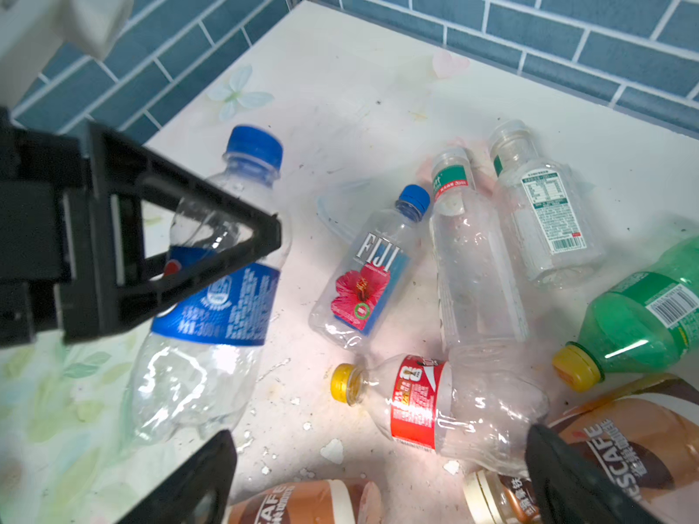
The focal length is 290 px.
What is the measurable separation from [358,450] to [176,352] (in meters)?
0.18

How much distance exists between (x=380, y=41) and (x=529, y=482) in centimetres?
53.6

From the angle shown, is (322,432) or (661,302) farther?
(322,432)

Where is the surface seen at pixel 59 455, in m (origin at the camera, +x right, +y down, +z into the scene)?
(-0.286, 0.180, 0.315)

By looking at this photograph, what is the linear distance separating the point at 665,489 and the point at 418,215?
251 mm

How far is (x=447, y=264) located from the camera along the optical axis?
231 millimetres

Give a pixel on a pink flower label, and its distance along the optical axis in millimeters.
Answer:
[368, 276], 254 millimeters

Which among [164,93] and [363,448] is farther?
[164,93]

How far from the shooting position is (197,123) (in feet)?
1.56

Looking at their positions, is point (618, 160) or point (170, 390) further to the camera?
point (618, 160)

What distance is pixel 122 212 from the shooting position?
111 millimetres

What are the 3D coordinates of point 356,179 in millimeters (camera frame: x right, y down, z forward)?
(11, -94, 367)

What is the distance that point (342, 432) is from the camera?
10.18 inches

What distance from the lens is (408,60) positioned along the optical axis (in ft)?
1.41

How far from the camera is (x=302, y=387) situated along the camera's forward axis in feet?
0.93

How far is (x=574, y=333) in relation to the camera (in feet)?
0.80

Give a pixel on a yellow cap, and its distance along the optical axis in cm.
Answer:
[577,367], 19.8 cm

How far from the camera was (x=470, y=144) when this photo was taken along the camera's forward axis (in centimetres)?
34.9

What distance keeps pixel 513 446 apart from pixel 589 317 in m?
0.12
